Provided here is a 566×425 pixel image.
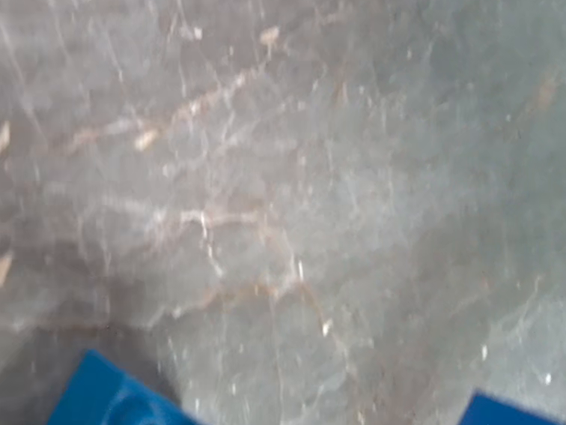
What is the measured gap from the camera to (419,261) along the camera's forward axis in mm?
192

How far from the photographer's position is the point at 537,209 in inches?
9.80

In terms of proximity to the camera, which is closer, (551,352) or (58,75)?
(58,75)

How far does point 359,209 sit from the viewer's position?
0.17 m

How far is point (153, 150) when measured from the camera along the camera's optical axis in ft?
0.38

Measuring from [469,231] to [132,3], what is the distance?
0.495ft

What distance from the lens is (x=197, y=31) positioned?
0.12 m

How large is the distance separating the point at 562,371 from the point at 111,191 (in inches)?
9.17

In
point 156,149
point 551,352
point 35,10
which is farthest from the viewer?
point 551,352

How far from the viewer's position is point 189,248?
123mm

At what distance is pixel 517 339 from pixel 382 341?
0.09m

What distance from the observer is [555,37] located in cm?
25.5

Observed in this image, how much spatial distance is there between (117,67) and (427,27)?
0.392 feet

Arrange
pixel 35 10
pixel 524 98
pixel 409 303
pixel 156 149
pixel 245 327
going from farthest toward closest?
1. pixel 524 98
2. pixel 409 303
3. pixel 245 327
4. pixel 156 149
5. pixel 35 10

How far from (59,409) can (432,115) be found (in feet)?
0.49

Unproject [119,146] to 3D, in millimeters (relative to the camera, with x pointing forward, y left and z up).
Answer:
(108, 36, 14)

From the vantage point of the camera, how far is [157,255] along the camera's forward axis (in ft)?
0.38

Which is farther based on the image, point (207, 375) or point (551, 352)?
point (551, 352)

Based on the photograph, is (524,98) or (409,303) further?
(524,98)

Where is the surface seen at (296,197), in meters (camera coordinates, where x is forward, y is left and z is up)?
(0.149, -0.002, 0.004)

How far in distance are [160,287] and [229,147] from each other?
38 mm

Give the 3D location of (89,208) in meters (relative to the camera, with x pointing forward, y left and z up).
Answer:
(0.103, 0.042, 0.001)

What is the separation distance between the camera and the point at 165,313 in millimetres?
119
